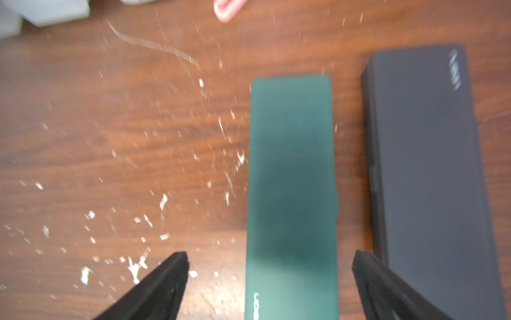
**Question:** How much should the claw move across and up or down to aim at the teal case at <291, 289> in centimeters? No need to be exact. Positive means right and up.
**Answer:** (+2, -5)

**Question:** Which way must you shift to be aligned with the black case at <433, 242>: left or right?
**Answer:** right

